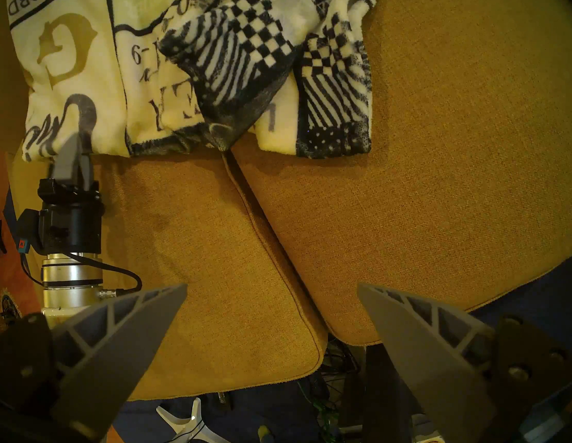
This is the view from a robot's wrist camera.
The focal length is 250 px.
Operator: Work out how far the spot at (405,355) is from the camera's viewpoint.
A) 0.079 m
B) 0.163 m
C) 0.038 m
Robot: A) 0.079 m
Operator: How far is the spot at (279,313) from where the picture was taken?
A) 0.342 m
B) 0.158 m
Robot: A) 0.342 m
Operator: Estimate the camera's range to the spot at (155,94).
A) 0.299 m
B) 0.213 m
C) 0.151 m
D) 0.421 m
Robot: A) 0.299 m
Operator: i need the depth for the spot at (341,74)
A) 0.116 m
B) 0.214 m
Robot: B) 0.214 m
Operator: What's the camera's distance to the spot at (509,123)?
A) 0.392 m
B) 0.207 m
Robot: B) 0.207 m
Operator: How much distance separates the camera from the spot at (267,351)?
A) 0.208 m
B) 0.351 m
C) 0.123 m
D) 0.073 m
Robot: B) 0.351 m
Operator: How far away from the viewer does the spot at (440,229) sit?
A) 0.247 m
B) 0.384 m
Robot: A) 0.247 m
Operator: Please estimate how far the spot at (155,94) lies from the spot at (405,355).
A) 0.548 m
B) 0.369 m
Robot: B) 0.369 m
